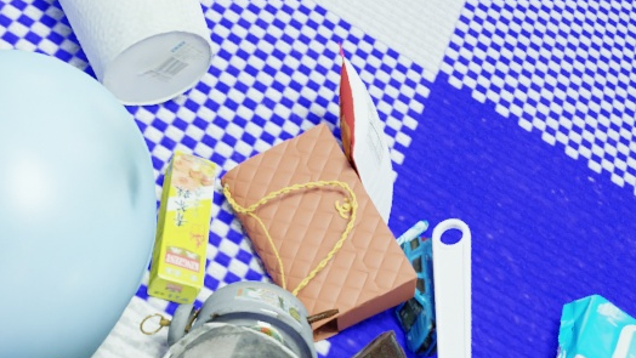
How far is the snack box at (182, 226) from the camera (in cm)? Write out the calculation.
Edge pixels: (195, 155), (173, 302)
True size ≈ 12.7 cm
Apparent size = √((195 − 173)² + (302 − 155)²) = 149 px
Focal length ≈ 1110 px
Depth = focal length × true size / apparent size = 1110 × 12.7 / 149 = 94.6 cm
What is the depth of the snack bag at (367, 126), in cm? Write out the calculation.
Edge pixels: (340, 53), (392, 200)
True size ≈ 14.6 cm
Apparent size = √((392 − 340)² + (200 − 53)²) = 156 px
Depth = focal length × true size / apparent size = 1110 × 14.6 / 156 = 103.9 cm
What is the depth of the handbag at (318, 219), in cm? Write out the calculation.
Edge pixels: (271, 147), (368, 318)
True size ≈ 17.2 cm
Apparent size = √((368 − 271)² + (318 − 147)²) = 197 px
Depth = focal length × true size / apparent size = 1110 × 17.2 / 197 = 96.9 cm
